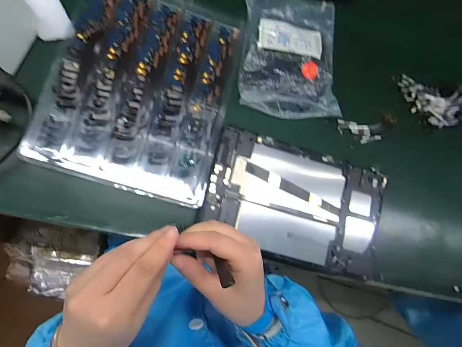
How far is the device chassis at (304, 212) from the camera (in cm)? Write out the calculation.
Opposite edges: (209, 178), (375, 229)
Physical span ~ 22.9 cm
Span in the image = sqrt((375 - 209)**2 + (229 - 178)**2) = 174 px
Focal length ~ 270 px
Depth = focal length * physical span / span in the image = 270 * 22.9 / 174 = 35.5 cm
